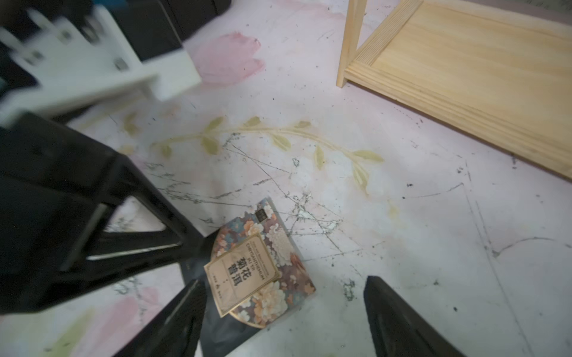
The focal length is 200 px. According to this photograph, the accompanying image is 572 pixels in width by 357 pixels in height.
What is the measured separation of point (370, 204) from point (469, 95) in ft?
0.46

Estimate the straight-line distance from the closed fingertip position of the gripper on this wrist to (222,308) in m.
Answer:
0.08

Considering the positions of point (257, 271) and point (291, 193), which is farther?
point (291, 193)

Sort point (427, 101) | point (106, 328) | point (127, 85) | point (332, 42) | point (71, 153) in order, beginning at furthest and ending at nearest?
1. point (332, 42)
2. point (427, 101)
3. point (106, 328)
4. point (127, 85)
5. point (71, 153)

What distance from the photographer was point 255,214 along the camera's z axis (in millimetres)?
180

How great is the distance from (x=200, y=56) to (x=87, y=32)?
21.7 cm

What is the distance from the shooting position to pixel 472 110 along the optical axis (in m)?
0.18

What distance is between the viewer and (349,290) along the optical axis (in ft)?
0.49

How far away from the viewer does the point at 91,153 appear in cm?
8.4

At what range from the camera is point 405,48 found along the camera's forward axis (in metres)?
0.23

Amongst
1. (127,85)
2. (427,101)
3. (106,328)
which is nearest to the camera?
(127,85)

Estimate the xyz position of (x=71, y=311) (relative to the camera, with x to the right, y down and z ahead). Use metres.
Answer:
(-0.169, 0.102, 0.159)

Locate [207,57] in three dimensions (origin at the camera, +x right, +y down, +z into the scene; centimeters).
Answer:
(-10.8, -15.7, 28.8)

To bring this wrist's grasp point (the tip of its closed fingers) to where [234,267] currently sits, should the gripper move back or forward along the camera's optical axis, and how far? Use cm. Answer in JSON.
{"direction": "forward", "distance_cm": 6.7}

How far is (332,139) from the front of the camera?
0.682 feet

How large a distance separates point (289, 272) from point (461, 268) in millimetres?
128

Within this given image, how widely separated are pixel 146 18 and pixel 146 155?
151 millimetres

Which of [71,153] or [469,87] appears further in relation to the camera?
[469,87]

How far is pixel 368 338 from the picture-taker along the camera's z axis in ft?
0.44

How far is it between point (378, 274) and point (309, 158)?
0.11m

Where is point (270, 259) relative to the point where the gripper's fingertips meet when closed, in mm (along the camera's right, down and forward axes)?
(-11, 13, 66)

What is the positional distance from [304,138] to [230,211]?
4.04 inches

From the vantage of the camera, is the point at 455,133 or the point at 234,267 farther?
the point at 455,133

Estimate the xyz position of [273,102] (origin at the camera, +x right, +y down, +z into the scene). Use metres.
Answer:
(-0.011, -0.080, 0.238)

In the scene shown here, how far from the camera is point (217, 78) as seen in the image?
0.874ft

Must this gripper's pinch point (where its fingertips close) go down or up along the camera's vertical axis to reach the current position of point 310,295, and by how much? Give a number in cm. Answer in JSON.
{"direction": "down", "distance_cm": 3.4}

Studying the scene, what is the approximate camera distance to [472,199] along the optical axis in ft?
0.55
